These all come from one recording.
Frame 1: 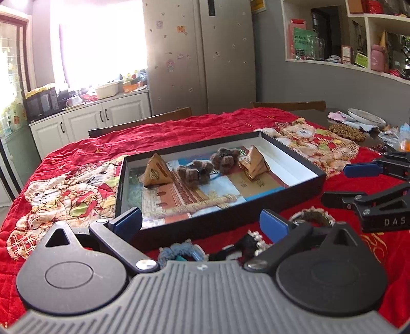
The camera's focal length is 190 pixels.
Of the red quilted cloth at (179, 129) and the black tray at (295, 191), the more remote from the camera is the red quilted cloth.
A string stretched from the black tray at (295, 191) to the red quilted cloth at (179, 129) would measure 43.7 cm.
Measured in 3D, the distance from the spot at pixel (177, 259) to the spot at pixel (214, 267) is 16.1 cm.
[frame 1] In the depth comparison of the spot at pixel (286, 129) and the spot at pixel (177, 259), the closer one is the spot at pixel (177, 259).
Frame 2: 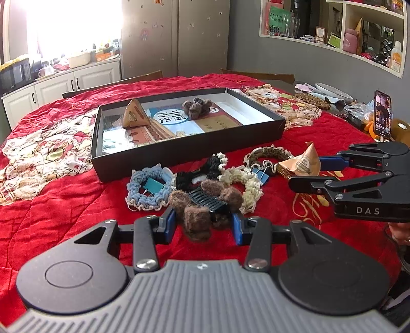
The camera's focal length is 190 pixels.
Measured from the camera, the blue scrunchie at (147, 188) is 22.4 cm away.
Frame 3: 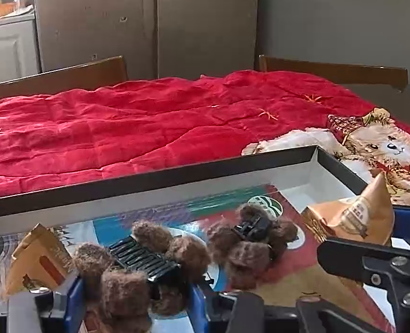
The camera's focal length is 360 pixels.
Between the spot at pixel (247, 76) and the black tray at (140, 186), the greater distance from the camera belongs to the spot at pixel (247, 76).
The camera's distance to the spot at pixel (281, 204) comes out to 28.8 cm.
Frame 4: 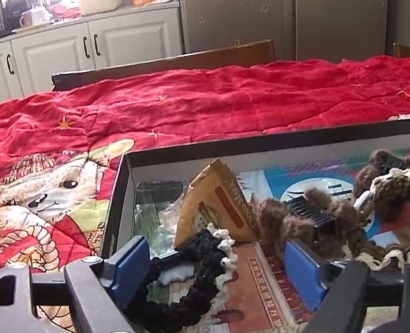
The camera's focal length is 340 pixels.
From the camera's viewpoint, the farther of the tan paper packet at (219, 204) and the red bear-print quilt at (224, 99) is the red bear-print quilt.
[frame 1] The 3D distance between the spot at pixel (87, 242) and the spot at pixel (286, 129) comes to 56.7 cm.
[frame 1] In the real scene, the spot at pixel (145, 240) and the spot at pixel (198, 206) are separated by 9.9 cm, point to point.
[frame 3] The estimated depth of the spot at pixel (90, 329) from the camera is 17.2 cm.
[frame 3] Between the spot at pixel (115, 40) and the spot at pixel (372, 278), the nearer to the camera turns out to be the spot at pixel (372, 278).
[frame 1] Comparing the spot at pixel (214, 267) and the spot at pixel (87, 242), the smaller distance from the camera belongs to the spot at pixel (214, 267).
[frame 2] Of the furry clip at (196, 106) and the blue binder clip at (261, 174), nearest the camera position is the blue binder clip.
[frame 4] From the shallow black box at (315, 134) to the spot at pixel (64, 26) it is 162.5 cm.
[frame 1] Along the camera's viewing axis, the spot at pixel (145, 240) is 20.7 cm out.
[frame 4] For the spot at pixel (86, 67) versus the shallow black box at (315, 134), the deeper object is the spot at pixel (86, 67).
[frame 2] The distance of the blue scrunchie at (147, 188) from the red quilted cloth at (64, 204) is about 11.7 cm.
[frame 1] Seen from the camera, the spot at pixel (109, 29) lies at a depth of 158.1 cm.
